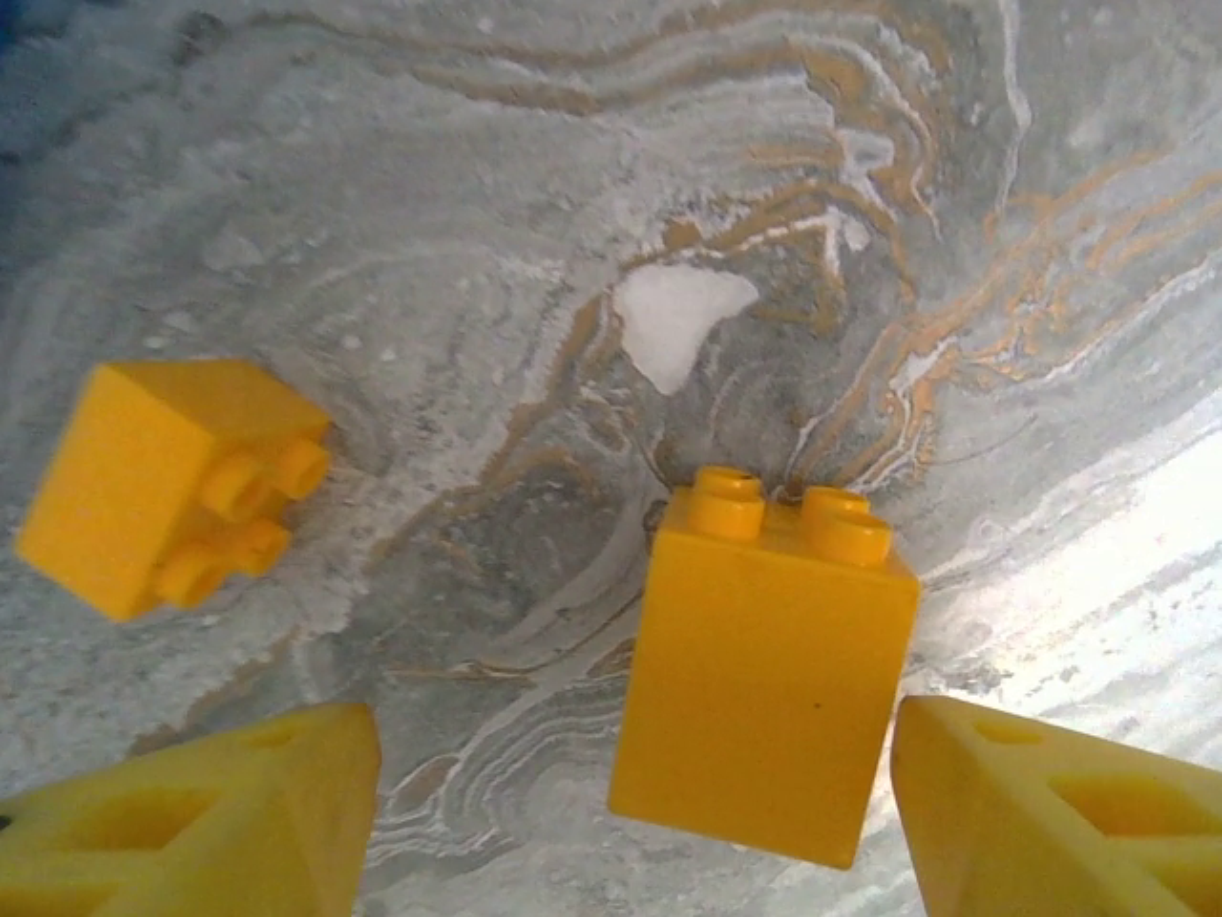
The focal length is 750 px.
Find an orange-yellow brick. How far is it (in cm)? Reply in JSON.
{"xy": [778, 606], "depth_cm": 9.0}
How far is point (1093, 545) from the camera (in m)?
0.112
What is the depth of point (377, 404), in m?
0.126
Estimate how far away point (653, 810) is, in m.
0.095
